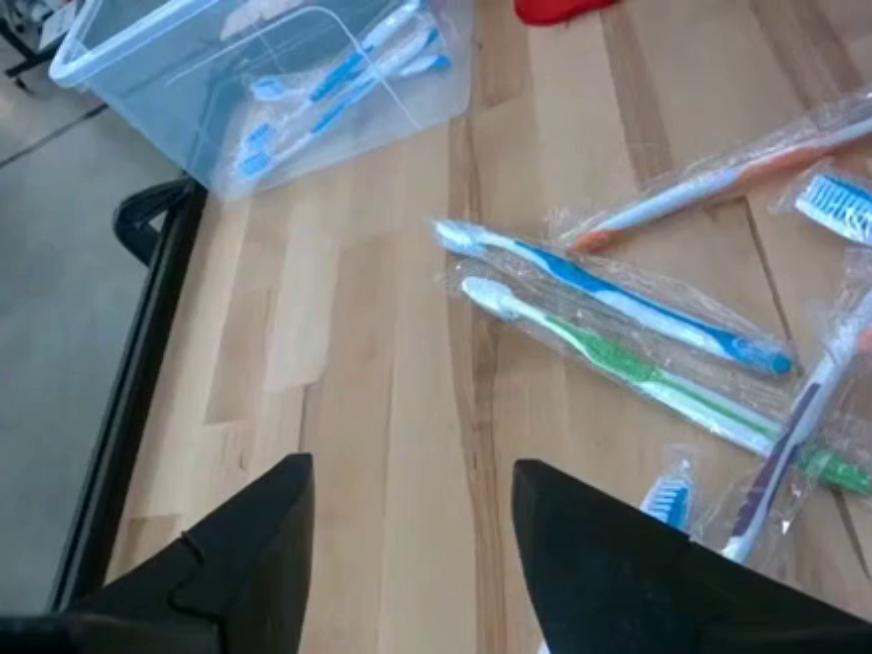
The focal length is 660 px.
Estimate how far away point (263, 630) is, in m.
0.073
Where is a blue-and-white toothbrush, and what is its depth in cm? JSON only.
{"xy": [467, 241], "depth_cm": 34.5}
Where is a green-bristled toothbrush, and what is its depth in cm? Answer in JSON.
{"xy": [697, 402], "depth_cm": 25.1}
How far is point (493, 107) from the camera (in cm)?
40.7
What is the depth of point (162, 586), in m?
0.064
